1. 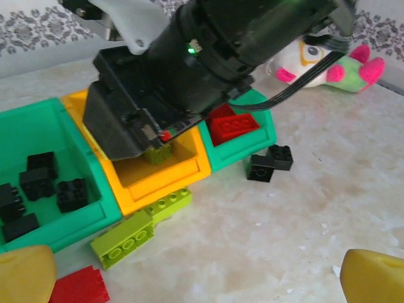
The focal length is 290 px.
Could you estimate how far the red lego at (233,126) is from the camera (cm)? 40.6
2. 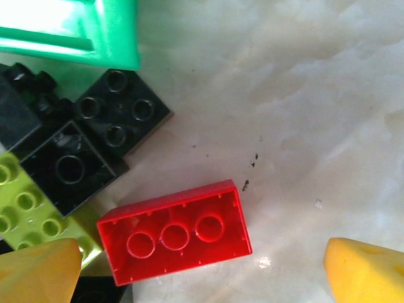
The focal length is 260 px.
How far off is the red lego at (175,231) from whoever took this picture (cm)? 12.0
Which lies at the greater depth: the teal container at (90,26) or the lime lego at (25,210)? lime lego
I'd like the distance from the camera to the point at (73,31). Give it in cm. 9.1
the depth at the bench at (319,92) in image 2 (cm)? 12.9
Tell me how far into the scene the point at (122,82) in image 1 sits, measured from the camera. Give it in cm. 17.2
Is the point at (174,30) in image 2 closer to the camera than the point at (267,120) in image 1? Yep.
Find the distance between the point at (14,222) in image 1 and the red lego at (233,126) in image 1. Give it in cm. 28.5
